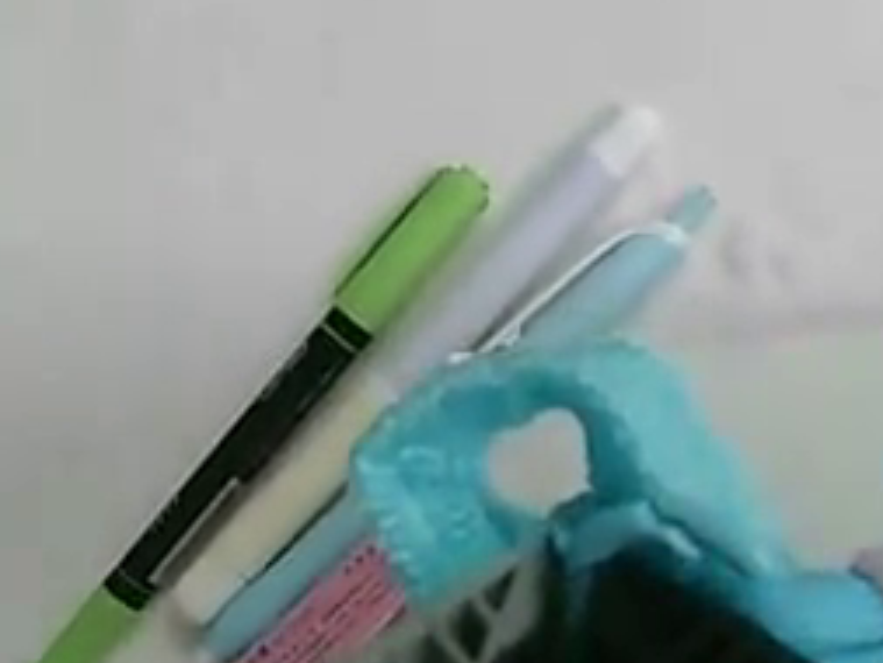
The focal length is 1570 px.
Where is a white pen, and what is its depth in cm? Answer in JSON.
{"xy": [581, 179], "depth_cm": 31.9}
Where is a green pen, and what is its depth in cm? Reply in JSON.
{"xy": [441, 214], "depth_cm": 31.8}
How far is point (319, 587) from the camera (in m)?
0.31
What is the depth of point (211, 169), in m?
0.34
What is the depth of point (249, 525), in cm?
31.2
